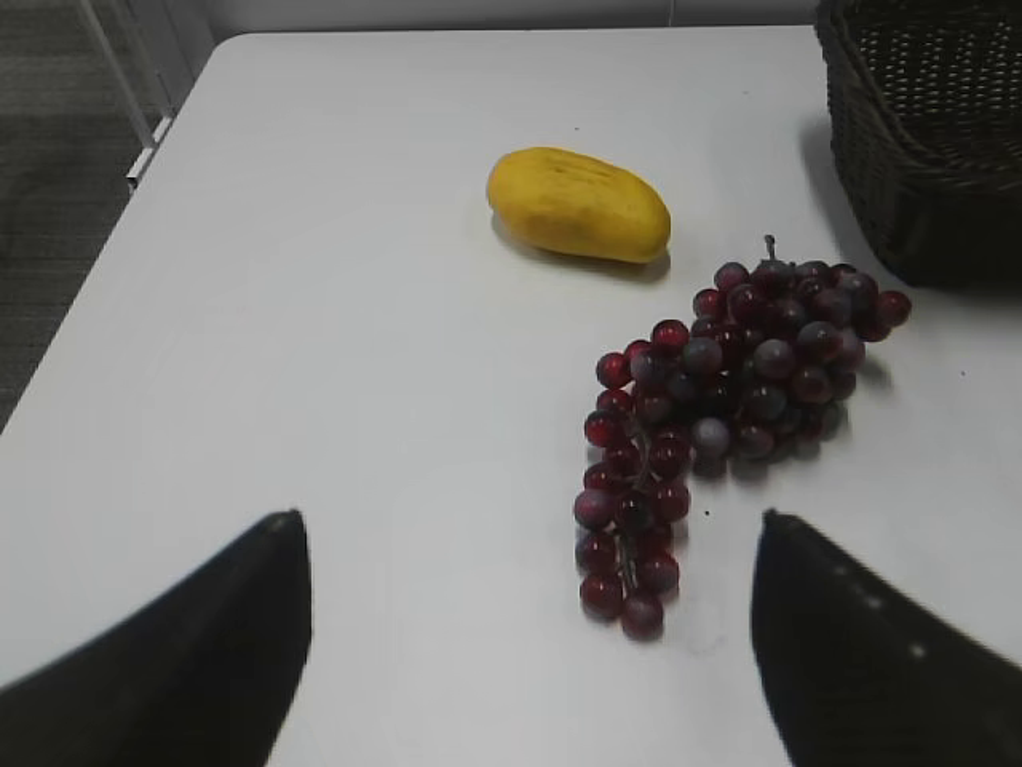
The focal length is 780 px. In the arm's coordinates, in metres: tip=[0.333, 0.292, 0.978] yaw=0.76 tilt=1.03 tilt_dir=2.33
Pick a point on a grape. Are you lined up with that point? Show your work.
Grape: pixel (719, 401)
Going straight down, the gripper lands: below the image
Error right in the image ≈ 0.097 m
Error up in the image ≈ 0.167 m
Image right, in the arm's axes = (cos(yaw), sin(yaw)) = (cos(0.76), sin(0.76)) = (0.725, 0.689)
Image up, in the arm's axes = (-sin(yaw), cos(yaw)) = (-0.689, 0.725)
Move = error right × image right + error up × image up = 0.097 × (0.725, 0.689) + 0.167 × (-0.689, 0.725) = (-0.045, 0.188) m
Goal = tip + move = (0.333, 0.292) + (-0.045, 0.188) = (0.288, 0.480) m
Distance to move = √((-0.045)² + 0.188²) = 0.193 m
Lined up (within 0.02 m)? 0.193 ≥ 0.02, so no
